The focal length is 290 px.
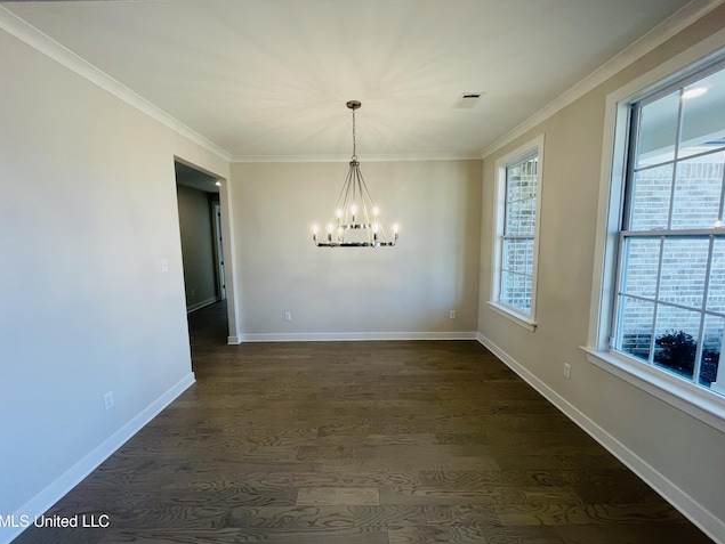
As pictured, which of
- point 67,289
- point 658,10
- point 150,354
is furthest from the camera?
point 150,354

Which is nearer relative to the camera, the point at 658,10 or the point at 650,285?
the point at 658,10

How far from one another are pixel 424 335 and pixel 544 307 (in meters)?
1.86

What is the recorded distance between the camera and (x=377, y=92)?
228cm

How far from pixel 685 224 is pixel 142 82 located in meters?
3.60

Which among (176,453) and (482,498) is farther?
(176,453)

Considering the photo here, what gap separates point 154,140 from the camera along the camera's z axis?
8.33 feet

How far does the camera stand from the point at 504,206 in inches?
145

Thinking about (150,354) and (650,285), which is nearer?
(650,285)

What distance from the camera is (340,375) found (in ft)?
10.5

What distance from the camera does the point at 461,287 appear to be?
424 centimetres

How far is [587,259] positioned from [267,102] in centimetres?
280

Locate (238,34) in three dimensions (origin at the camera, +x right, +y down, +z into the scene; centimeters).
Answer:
(-69, -131, 162)

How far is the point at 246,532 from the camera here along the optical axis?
1.49m

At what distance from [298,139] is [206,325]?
3727mm

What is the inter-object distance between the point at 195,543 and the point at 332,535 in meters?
0.67

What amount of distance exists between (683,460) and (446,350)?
2.40 m

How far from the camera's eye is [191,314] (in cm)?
596

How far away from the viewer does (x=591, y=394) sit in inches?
86.0

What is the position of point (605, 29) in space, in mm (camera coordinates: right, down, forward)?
(1338, -1338, 1617)

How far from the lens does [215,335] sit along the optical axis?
4634 mm

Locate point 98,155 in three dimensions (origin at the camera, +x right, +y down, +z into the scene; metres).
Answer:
(-1.79, -0.79, 1.99)

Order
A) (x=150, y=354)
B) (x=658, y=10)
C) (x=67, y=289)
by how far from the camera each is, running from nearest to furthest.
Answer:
(x=658, y=10), (x=67, y=289), (x=150, y=354)
